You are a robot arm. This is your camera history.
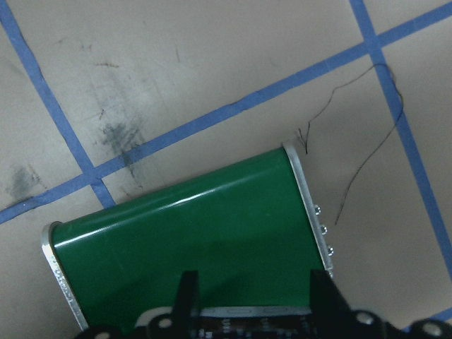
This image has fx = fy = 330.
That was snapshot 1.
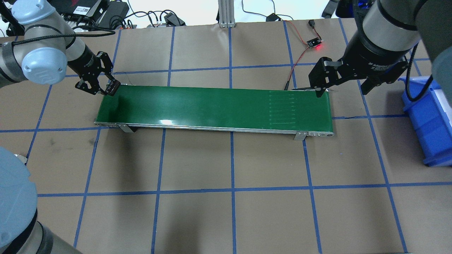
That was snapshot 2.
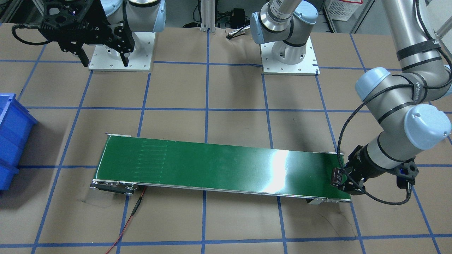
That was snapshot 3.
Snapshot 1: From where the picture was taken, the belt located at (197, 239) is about 199 mm away.
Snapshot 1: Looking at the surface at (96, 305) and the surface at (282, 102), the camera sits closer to the surface at (96, 305).
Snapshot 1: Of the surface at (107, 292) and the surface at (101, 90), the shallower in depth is the surface at (107, 292).
